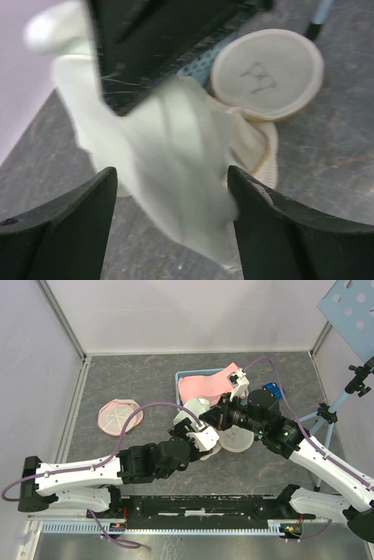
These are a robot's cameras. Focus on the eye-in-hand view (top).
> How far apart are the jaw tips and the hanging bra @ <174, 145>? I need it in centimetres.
3.5 centimetres
